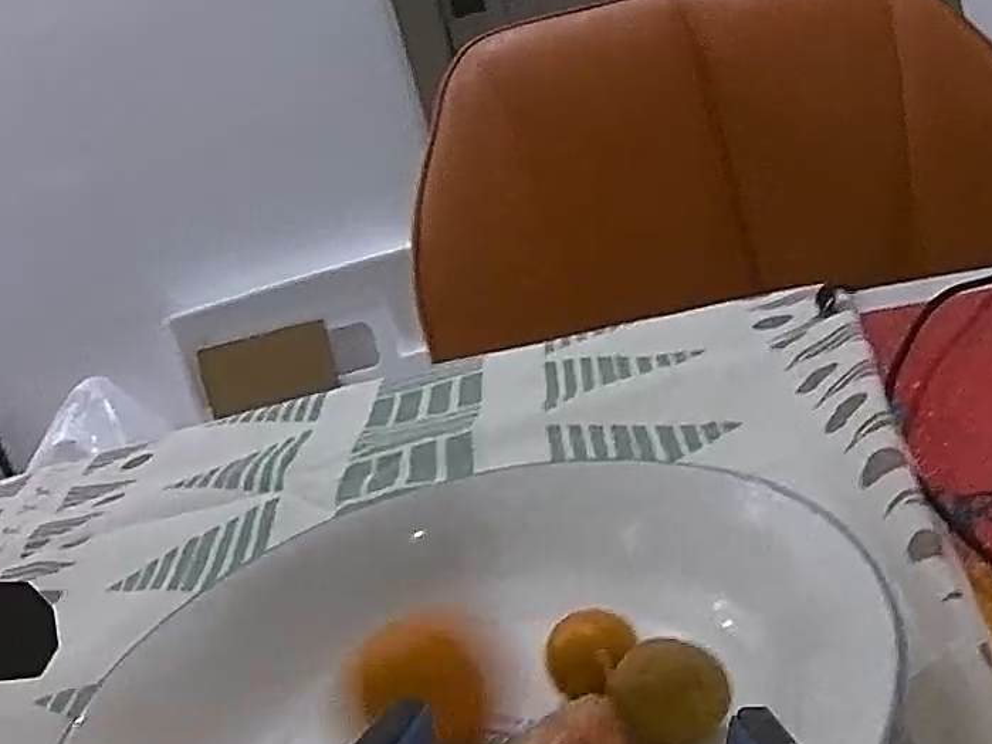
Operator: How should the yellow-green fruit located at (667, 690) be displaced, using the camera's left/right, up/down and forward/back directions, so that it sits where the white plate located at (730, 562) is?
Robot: 1.9 cm right, 2.6 cm up, 3.7 cm forward
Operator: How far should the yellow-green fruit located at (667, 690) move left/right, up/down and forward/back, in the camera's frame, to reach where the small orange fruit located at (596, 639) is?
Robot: 1.6 cm left, 0.9 cm up, 2.1 cm forward
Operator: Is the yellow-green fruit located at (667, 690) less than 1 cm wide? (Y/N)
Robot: N
